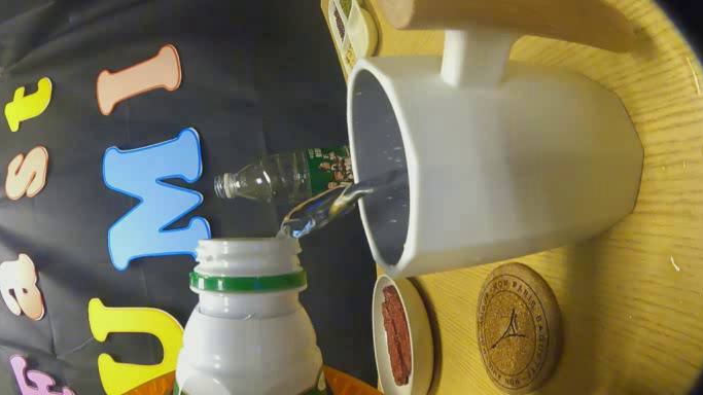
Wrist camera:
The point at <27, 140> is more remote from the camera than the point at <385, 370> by 350 mm.
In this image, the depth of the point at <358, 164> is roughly 153 mm.
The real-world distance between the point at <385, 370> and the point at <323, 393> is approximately 319 mm.
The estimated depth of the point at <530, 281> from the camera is 150 mm.
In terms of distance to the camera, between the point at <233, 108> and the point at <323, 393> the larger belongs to the point at <233, 108>.
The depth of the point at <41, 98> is 737 mm.
